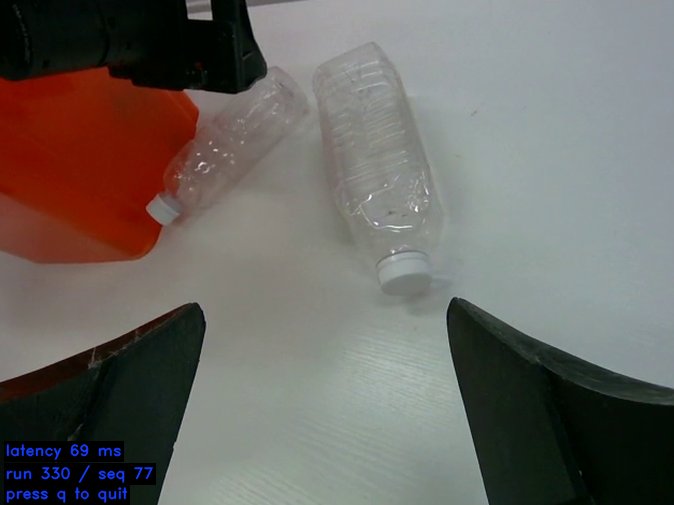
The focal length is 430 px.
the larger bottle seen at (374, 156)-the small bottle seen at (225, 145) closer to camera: the larger bottle
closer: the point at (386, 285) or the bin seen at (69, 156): the point at (386, 285)
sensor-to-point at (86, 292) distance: 49.9 centimetres
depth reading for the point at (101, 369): 8.9 centimetres
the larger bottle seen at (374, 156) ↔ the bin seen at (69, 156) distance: 28.6 centimetres
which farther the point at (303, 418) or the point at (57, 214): the point at (57, 214)
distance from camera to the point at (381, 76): 36.5 centimetres
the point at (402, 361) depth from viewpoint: 32.7 centimetres
